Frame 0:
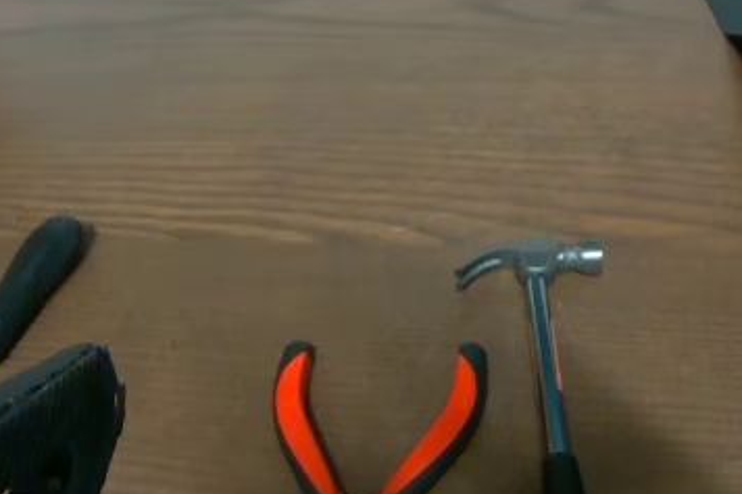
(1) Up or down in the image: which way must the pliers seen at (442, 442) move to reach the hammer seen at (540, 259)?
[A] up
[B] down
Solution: A
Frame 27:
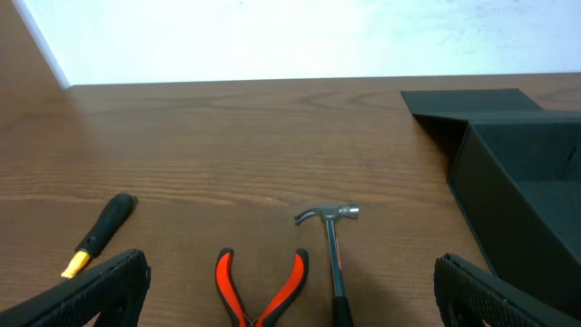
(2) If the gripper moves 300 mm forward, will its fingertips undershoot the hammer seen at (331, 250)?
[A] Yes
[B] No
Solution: B
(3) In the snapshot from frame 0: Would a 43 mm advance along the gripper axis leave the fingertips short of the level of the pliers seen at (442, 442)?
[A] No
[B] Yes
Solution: B
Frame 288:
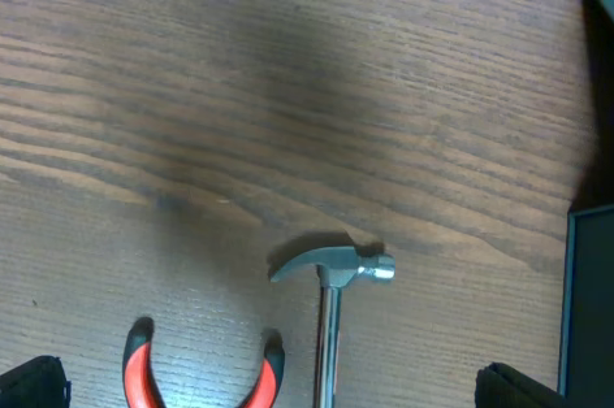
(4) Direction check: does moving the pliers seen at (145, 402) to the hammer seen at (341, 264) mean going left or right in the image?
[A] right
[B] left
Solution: A
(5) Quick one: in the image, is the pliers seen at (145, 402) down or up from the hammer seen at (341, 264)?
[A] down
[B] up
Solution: A
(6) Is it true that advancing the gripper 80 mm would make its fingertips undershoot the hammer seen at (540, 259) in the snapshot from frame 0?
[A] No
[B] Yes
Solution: B
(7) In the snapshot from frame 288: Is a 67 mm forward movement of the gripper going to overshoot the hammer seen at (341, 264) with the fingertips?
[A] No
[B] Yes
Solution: A
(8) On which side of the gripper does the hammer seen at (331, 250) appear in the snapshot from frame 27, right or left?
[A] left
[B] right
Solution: B
